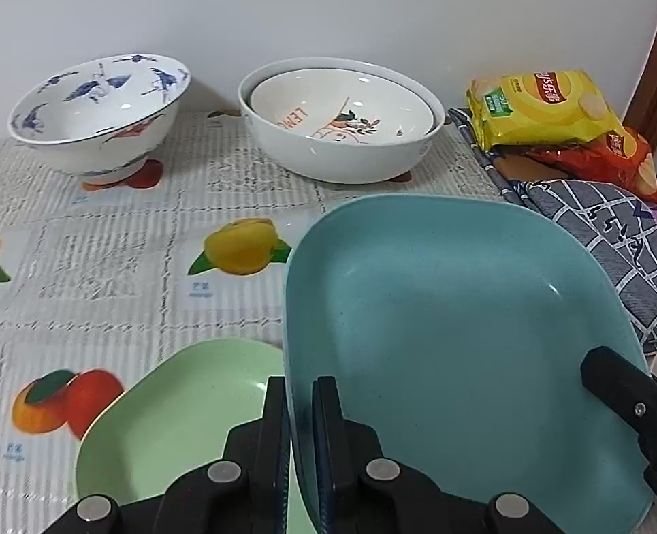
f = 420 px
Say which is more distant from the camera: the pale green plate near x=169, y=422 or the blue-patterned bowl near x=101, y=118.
blue-patterned bowl
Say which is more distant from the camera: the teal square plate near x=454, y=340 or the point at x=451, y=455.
teal square plate near x=454, y=340
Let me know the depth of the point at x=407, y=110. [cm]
41.2
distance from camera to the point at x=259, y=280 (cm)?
29.7
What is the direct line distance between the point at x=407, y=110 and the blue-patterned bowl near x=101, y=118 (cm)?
32.9
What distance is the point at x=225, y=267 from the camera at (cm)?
29.5
